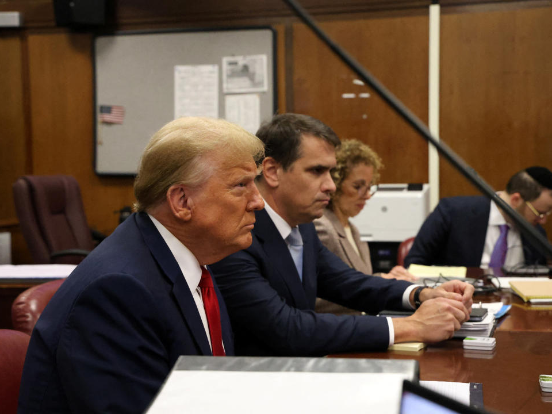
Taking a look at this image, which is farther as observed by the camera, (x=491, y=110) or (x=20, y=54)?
(x=20, y=54)

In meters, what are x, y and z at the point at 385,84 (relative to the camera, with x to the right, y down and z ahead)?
(0.87, -0.97, 5.08)

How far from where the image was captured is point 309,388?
1.69 ft

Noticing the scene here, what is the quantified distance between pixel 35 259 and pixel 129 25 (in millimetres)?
2304

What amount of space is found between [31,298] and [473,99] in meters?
4.08

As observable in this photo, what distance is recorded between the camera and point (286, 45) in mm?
5135

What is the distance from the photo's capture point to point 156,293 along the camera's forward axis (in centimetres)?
112

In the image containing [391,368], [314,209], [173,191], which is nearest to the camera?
[391,368]

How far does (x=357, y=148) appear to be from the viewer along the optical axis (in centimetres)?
297

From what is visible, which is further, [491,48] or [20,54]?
[20,54]

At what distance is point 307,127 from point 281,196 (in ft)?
0.78

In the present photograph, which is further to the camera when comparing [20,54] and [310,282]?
[20,54]

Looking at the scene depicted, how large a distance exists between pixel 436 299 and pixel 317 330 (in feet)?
1.08

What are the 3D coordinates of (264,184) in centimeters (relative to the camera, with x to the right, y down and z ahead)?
(-4, -7, 205)

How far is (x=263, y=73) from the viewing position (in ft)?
16.9

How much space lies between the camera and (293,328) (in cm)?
168

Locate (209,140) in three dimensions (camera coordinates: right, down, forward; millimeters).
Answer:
(-129, -128, 1232)

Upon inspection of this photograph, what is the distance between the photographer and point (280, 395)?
51 cm

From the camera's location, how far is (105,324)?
1.03m

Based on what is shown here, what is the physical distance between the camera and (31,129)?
19.0 feet

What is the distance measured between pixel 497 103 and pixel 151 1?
2926 mm

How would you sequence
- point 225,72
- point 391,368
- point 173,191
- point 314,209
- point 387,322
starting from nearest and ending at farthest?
point 391,368
point 173,191
point 387,322
point 314,209
point 225,72

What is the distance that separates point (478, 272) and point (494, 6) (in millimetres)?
2736
